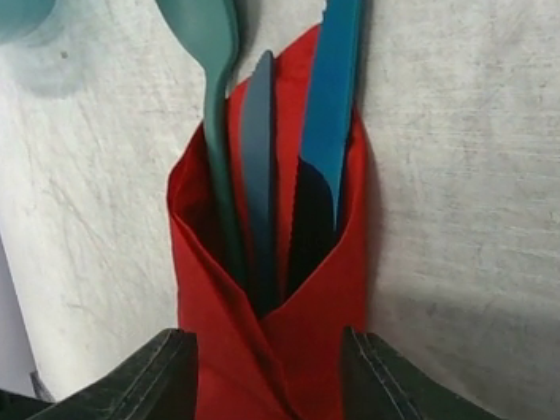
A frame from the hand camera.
Depth reading at the spot at pixel (403,387)? (Unit: centimeters) Just the number.
10
Compare the depth of the spot at pixel (69,11) and the spot at pixel (506,38). Which is farther?
spot at pixel (69,11)
I want to know how far the spot at pixel (180,357) is from the spot at pixel (506,38). (Unit: centimeters) Just the number.
9
Which lies at the greater depth: the spot at pixel (2,378) or the spot at pixel (180,357)?
spot at pixel (2,378)
Verify: the spot at pixel (276,32) has smaller depth from the camera than the spot at pixel (411,248). (yes/no)
no
Give the 3D distance separating the spot at pixel (69,11) and the spot at pixel (276,32). (Unit: centimeters) Just the number.
18
